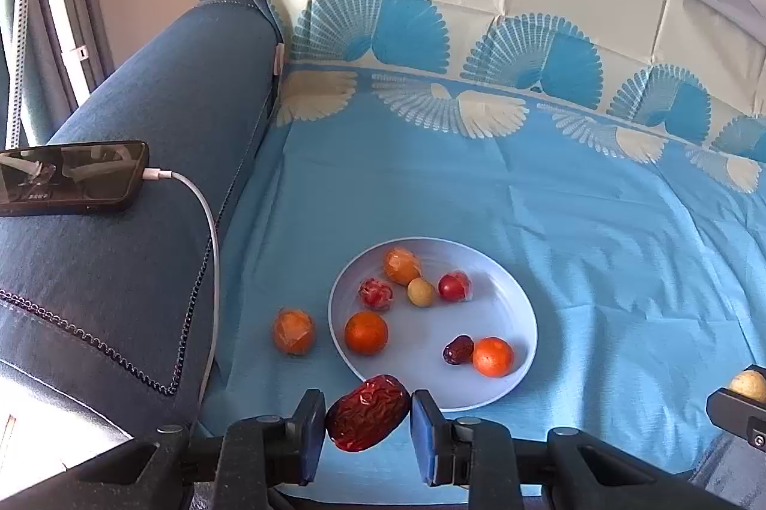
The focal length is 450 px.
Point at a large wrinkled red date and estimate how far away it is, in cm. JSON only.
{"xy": [371, 412], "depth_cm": 13.9}
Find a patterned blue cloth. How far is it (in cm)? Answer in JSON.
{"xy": [668, 266], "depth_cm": 50.6}
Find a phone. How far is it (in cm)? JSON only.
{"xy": [74, 177], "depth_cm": 28.1}
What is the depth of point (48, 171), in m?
0.28
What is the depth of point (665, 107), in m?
0.69
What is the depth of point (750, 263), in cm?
52.4
